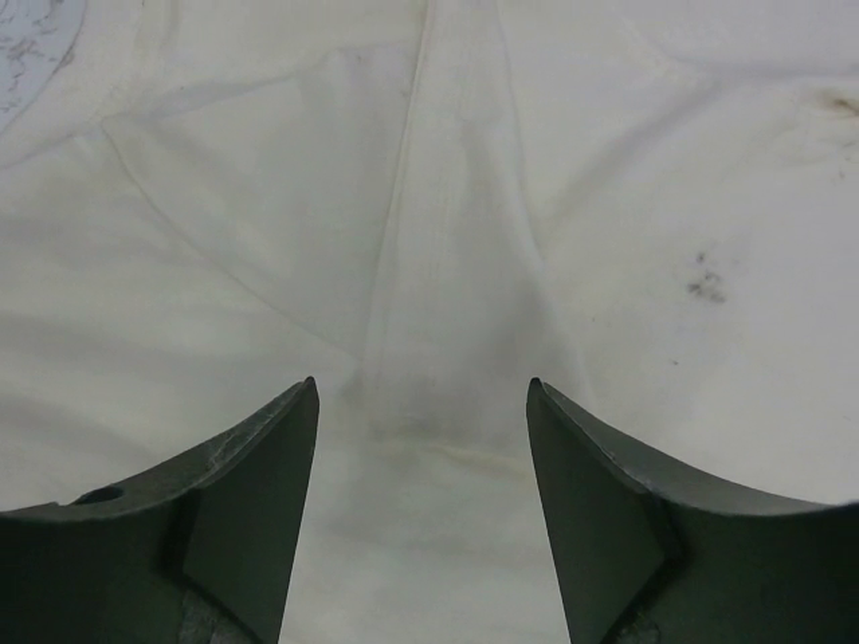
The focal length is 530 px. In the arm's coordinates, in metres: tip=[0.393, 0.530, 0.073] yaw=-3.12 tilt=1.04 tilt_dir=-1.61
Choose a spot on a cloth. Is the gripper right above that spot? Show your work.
Cloth: pixel (422, 207)
Going straight down, the gripper lands at: (407, 401)
Error right in the image ~ 0.006 m
Error up in the image ~ 0.075 m
Image right, in the arm's axes = (cos(yaw), sin(yaw)) = (cos(-3.12), sin(-3.12)) = (-1.000, -0.022)
Image up, in the arm's axes = (-sin(yaw), cos(yaw)) = (0.022, -1.000)
Move = error right * image right + error up * image up = 0.006 * (-1.000, -0.022) + 0.075 * (0.022, -1.000) = (-0.004, -0.075) m
New position = tip + move = (0.393, 0.530) + (-0.004, -0.075) = (0.389, 0.455) m
Distance to move = sqrt((-0.004)**2 + (-0.075)**2) = 0.075 m
Lined up (within 0.02 m)? 0.075 >= 0.02, so no
